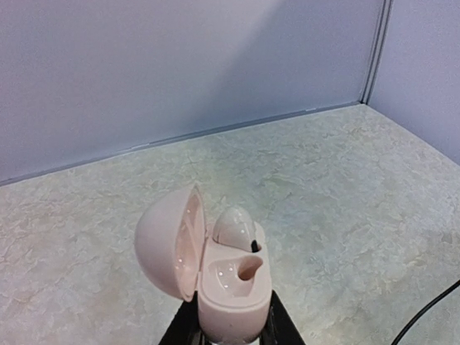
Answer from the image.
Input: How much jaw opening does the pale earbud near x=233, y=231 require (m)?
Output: 0.013
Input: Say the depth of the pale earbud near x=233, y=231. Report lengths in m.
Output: 0.087
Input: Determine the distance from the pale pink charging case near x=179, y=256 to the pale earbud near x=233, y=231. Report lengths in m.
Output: 0.023
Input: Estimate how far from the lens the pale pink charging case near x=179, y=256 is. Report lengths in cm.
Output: 6.8
